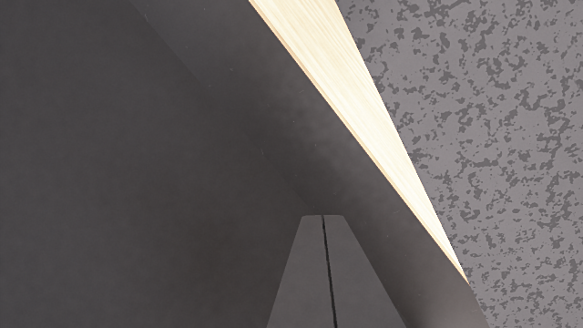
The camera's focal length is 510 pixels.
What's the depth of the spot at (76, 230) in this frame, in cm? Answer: 44.9
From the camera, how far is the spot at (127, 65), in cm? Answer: 70.3
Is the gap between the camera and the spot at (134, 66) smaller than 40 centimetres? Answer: No.
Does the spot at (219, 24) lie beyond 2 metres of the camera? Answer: No.
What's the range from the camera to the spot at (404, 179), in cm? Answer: 22.7
